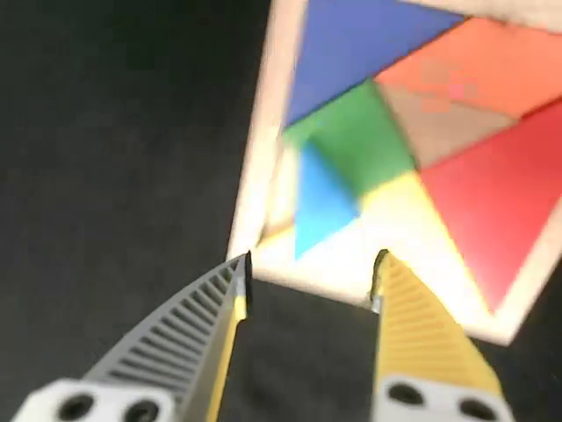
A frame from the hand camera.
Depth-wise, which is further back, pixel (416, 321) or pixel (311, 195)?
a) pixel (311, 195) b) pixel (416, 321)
a
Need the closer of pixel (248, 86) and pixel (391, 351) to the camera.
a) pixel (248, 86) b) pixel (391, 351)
b
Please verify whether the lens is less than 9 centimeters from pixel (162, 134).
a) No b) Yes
a
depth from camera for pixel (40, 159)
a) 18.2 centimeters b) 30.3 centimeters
a
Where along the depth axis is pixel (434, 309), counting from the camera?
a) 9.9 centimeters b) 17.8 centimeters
a
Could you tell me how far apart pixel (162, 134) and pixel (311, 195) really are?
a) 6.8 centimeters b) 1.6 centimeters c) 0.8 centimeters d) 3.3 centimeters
a
